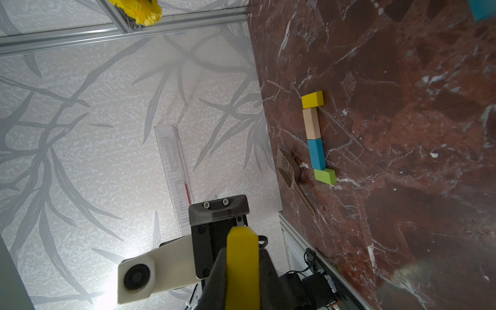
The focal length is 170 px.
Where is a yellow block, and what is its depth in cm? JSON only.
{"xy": [312, 100], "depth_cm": 33.4}
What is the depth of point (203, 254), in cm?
18.6
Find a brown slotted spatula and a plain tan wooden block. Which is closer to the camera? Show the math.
Brown slotted spatula: at (288, 168), depth ≈ 50.5 cm
Plain tan wooden block: at (310, 118), depth ≈ 35.0 cm
Compare the depths: 35.0 < 50.5
Closer to the camera: plain tan wooden block
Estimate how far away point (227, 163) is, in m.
0.689
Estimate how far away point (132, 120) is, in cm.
60.8
